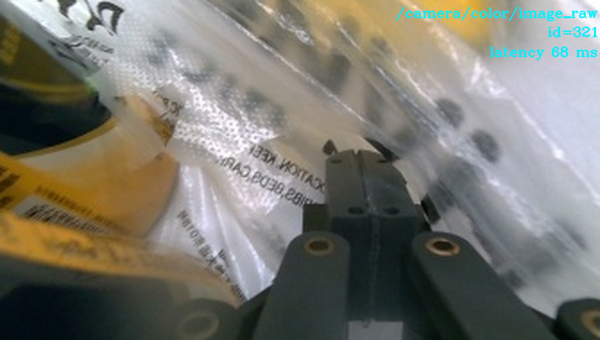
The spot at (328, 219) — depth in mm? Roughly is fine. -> Somewhere near 82mm.
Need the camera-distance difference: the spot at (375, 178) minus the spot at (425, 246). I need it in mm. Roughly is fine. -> It's 24mm farther away.
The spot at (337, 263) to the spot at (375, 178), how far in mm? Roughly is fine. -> Close to 34mm.
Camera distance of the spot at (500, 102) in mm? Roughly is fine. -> It's about 114mm away.
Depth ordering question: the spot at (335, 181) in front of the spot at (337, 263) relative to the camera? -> No.
